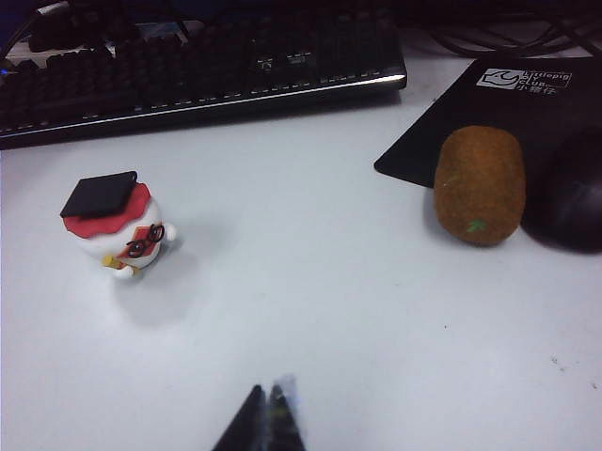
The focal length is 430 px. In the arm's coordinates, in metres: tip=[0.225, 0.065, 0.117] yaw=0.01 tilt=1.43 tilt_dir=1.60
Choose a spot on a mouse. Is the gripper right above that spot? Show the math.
Mouse: pixel (569, 201)
Spot straight below the gripper: below the picture
Offset right in the picture ≈ 0.147 m
Offset up in the picture ≈ 0.153 m
Picture right, in the arm's axes = (cos(yaw), sin(yaw)) = (cos(0.01), sin(0.01)) = (1.000, 0.010)
Picture up, in the arm's axes = (-sin(yaw), cos(yaw)) = (-0.010, 1.000)
Move = offset right × picture right + offset up × picture up = 0.147 × (1.000, 0.010) + 0.153 × (-0.010, 1.000) = (0.145, 0.154) m
Target = tip + move = (0.225, 0.065) + (0.145, 0.154) = (0.370, 0.219) m
Distance to move = √(0.145² + 0.154²) = 0.212 m
Lined up (within 0.02 m)? 0.212 ≥ 0.02, so no
